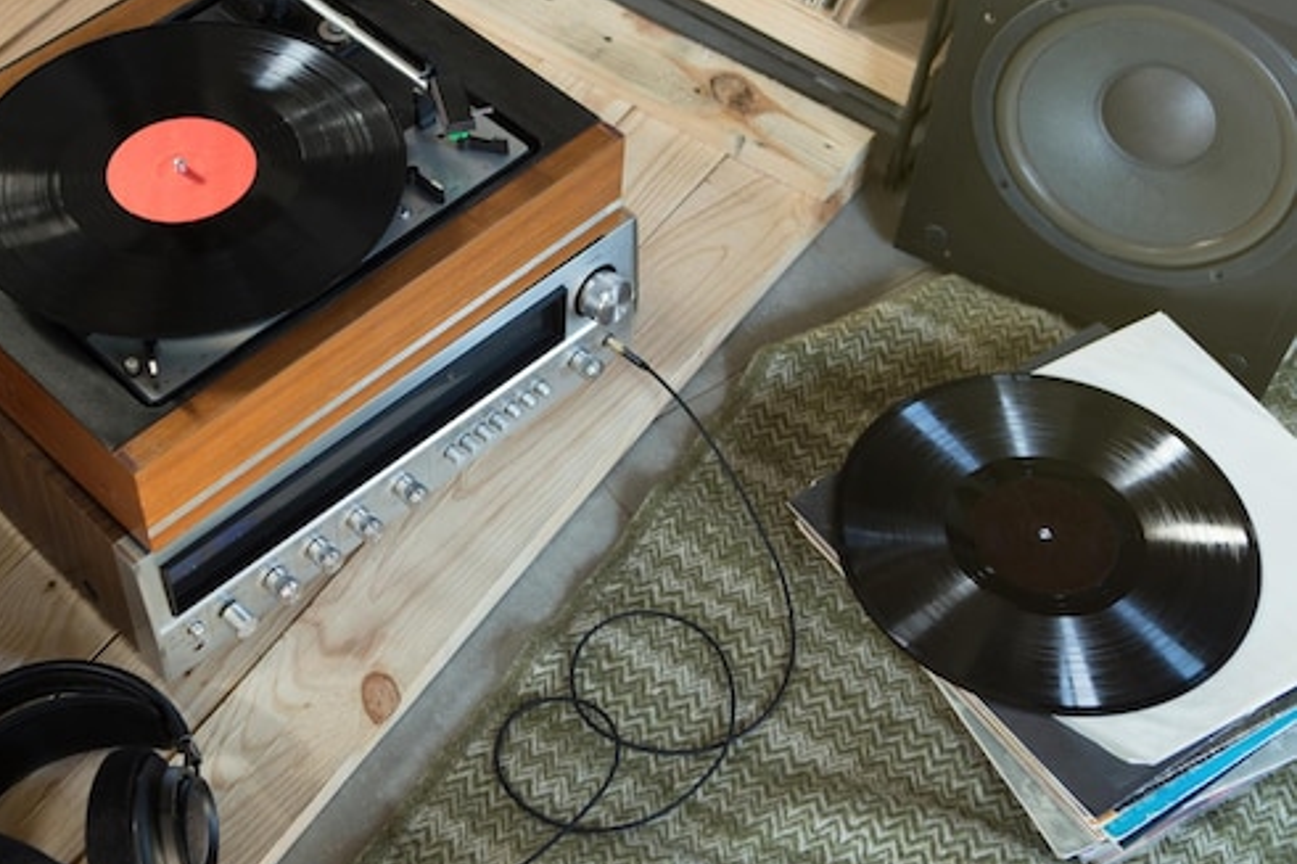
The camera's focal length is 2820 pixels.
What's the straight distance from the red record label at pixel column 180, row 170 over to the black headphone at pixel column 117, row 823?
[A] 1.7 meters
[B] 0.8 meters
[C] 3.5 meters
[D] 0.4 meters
D
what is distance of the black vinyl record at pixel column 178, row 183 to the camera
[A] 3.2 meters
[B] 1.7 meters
B
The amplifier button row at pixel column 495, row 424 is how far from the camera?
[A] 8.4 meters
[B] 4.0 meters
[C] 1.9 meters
C
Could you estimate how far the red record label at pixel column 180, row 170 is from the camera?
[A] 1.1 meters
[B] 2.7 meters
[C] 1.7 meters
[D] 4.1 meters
C
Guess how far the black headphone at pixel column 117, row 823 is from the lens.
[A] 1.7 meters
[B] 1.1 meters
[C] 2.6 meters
A
